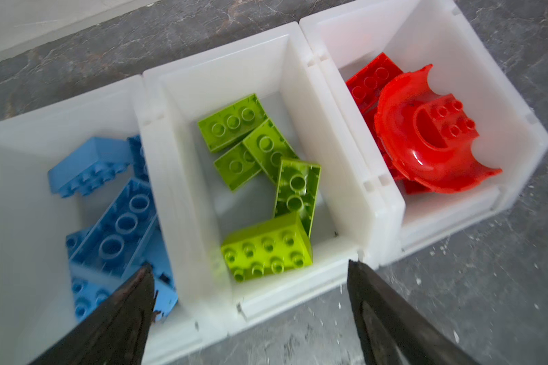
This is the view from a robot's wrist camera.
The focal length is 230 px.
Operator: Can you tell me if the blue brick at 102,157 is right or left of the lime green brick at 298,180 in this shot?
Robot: Left
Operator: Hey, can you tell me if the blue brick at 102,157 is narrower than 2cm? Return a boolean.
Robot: False
